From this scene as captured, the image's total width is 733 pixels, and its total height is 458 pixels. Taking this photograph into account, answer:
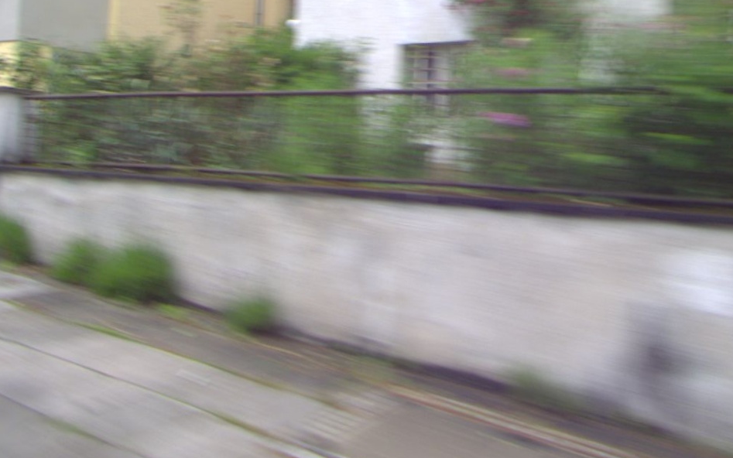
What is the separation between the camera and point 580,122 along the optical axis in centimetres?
488

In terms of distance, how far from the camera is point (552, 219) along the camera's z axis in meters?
4.21

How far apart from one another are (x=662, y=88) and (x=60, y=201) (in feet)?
16.7

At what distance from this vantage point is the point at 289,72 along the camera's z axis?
10363 millimetres

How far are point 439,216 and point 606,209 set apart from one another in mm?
1061

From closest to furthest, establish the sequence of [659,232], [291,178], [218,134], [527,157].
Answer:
[659,232], [527,157], [291,178], [218,134]

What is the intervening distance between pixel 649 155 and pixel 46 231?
5193 mm

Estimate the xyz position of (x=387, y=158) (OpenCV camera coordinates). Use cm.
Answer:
(19, -57, 639)

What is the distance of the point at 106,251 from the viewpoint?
6.37 meters

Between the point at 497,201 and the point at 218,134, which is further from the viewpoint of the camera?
the point at 218,134

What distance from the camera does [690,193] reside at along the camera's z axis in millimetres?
4133

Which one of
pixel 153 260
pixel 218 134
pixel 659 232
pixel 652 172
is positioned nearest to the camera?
pixel 659 232

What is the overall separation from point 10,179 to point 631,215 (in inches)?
224

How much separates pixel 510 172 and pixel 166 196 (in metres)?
2.79

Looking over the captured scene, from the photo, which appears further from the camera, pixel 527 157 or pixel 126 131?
pixel 126 131

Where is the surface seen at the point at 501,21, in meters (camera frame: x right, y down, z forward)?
(1.58, -2.32, 8.62)

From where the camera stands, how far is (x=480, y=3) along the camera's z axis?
846 cm

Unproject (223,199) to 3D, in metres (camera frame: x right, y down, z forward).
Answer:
(-1.03, -0.21, 5.70)

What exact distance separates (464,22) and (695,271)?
22.7ft

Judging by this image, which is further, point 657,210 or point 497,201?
point 497,201

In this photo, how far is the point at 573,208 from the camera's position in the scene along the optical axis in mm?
4088

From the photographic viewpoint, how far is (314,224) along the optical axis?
519 centimetres

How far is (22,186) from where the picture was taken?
7.17 meters
